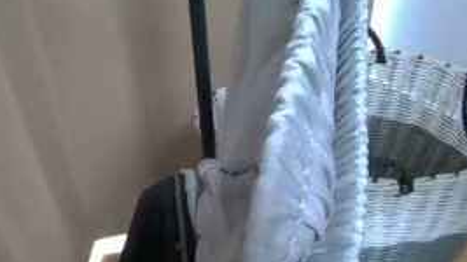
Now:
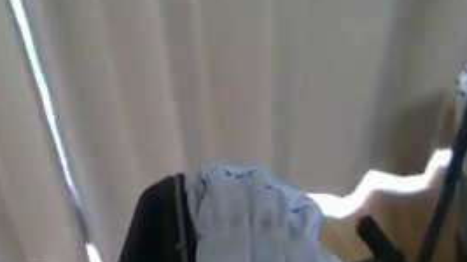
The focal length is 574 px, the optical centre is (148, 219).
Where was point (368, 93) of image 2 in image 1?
[129, 139]
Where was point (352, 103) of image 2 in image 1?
[118, 152]
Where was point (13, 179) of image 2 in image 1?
out of view
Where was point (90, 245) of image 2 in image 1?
out of view
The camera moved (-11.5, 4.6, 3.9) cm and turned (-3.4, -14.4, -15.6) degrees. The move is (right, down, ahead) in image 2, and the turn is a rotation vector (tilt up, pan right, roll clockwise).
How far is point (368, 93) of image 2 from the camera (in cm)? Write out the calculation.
In image 1: (129, 139)
Lens distortion: small
Without the rotation = (129, 139) rotated by (3.4, 14.4, 15.6) degrees = (302, 119)
Parallax in x = 302 - 368 = -66 px
Pixels from centre = 302 - 148 = 154 px
Depth = (focal length × move right - pixels from centre × move ahead) / parallax = (574 × (-11.5) - 154 × 3.9) / (-66) = (-6601 - 600.6) / (-66) = -7201.6 / (-66) = 109.1 cm
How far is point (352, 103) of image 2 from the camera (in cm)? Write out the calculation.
In image 1: (118, 152)
Lens distortion: small
Without the rotation = (118, 152) rotated by (3.4, 14.4, 15.6) degrees = (287, 130)
Parallax in x = 287 - 352 = -65 px
Pixels from centre = 287 - 148 = 139 px
Depth = (focal length × move right - pixels from centre × move ahead) / parallax = (574 × (-11.5) - 139 × 3.9) / (-65) = (-6601 - 542.1) / (-65) = -7143.1 / (-65) = 109.9 cm
